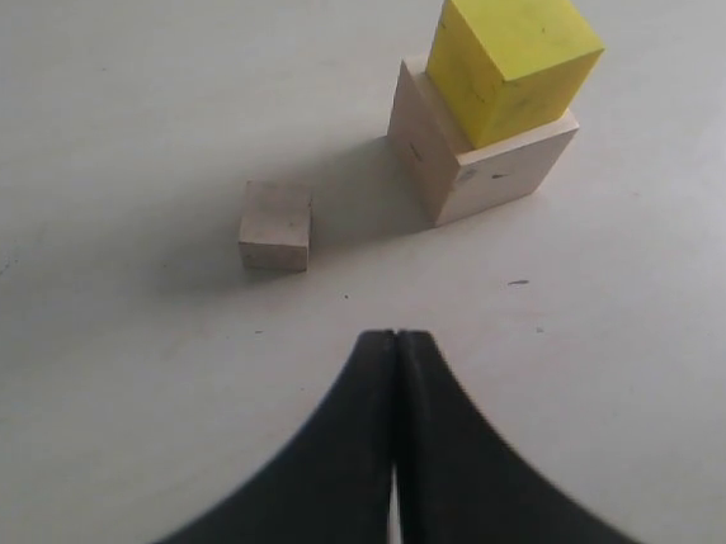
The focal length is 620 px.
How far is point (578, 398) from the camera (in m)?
0.369
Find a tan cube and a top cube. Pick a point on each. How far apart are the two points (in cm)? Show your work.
Tan cube: pixel (463, 179), depth ~ 35.6 cm
Top cube: pixel (514, 50), depth ~ 29.8 cm
Offset across the image ~ 6.1 cm
Depth offset = 35.6 - 29.8 = 5.8 cm
Total distance = sqrt(offset across the image**2 + depth offset**2) = sqrt(6.1**2 + 5.8**2) = 8.4 cm
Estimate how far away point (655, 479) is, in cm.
35.4
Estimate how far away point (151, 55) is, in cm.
44.5
